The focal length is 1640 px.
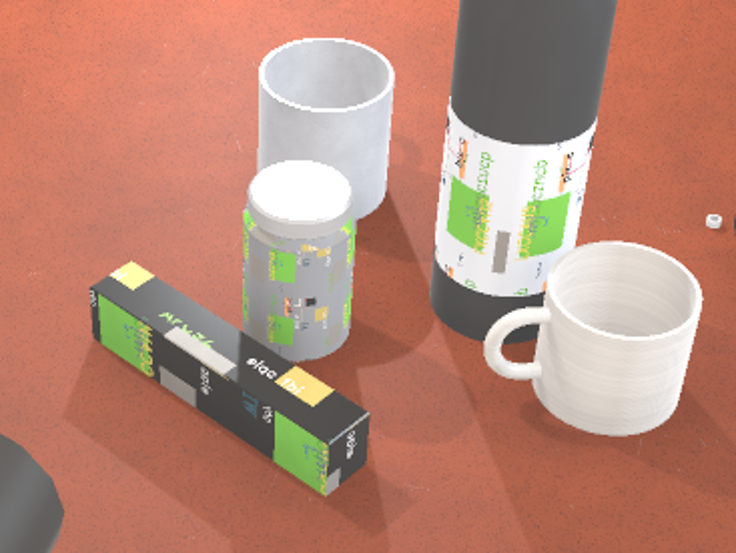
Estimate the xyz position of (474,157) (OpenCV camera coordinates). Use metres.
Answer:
(0.062, -0.070, 0.978)

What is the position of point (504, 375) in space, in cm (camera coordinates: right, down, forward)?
(8.2, 6.0, 100.5)

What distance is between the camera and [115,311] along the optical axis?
100.7cm

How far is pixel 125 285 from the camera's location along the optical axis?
101.6 centimetres

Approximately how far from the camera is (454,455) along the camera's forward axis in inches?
38.60

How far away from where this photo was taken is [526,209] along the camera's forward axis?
0.989 meters

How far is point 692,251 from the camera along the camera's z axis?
1142 mm

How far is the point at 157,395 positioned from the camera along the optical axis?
100.5cm

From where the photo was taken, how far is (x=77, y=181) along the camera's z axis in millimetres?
1168

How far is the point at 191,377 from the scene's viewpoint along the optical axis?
98.4 centimetres

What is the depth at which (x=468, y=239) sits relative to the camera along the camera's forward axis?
3.333ft
